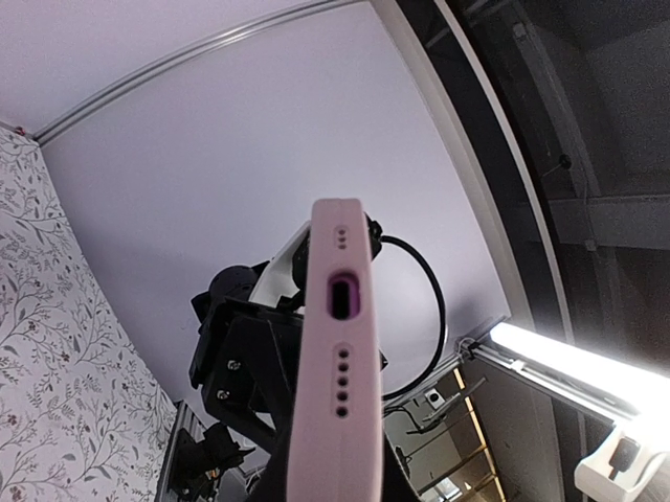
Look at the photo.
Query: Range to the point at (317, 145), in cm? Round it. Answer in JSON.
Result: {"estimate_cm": 83}
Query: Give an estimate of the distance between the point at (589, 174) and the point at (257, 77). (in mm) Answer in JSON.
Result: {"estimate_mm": 2174}
